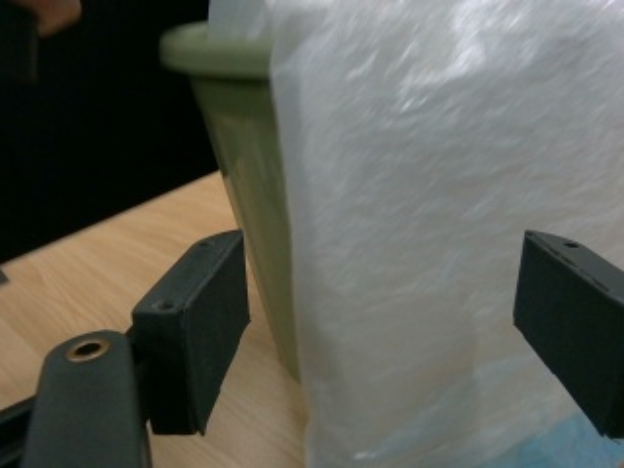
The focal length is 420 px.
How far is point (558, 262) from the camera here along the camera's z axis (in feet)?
0.278

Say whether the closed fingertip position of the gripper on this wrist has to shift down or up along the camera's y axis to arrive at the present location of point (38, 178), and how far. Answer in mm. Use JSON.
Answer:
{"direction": "up", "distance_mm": 140}

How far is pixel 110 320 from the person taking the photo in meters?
0.339

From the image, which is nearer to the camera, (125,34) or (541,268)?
(541,268)

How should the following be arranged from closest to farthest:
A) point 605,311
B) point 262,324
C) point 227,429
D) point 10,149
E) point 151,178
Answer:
point 605,311 → point 227,429 → point 262,324 → point 10,149 → point 151,178

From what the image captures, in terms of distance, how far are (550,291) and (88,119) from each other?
117.2 centimetres

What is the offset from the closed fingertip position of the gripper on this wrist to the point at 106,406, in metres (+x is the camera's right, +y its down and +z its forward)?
(-0.046, 0.016, -0.051)

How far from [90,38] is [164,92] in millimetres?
206

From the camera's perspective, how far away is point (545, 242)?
0.305 ft

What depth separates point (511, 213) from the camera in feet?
0.551

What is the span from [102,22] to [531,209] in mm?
1128

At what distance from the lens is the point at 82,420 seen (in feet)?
0.194

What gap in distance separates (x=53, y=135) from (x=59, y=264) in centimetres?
74.8

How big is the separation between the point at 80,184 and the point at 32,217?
5.18 inches

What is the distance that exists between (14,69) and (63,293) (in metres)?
0.254

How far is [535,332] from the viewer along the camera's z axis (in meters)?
0.100

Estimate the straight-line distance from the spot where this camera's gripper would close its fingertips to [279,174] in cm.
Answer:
6.9

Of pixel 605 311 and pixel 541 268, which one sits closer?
pixel 605 311

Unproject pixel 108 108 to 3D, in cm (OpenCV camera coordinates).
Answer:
(-50.0, -31.1, 108.0)

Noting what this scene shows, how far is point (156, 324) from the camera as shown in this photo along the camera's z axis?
73 mm

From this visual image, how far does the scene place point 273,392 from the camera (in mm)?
261

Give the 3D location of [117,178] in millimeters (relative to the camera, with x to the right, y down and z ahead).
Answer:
(-506, -146, 1149)

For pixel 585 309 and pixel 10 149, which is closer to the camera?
pixel 585 309

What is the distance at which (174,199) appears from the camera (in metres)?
0.532

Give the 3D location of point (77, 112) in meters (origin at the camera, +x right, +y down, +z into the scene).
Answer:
(-0.553, -0.289, 1.040)

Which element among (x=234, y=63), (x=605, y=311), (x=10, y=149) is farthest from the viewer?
(x=10, y=149)

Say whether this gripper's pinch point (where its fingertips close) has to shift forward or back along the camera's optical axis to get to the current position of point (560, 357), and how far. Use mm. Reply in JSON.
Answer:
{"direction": "back", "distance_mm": 26}
